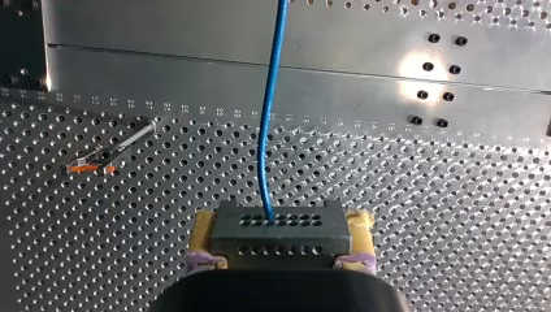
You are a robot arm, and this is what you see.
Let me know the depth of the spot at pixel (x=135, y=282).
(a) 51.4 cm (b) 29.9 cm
(a) 51.4 cm
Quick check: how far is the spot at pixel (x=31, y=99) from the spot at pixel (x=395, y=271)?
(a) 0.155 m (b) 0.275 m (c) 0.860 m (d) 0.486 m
(d) 0.486 m
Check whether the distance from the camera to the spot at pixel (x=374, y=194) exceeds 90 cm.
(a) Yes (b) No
(b) No
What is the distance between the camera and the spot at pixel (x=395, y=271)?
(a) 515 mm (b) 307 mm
(a) 515 mm
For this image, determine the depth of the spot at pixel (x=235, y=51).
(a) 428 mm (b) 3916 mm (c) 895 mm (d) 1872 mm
(a) 428 mm
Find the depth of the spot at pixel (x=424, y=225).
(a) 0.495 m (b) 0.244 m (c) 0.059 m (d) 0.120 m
(a) 0.495 m
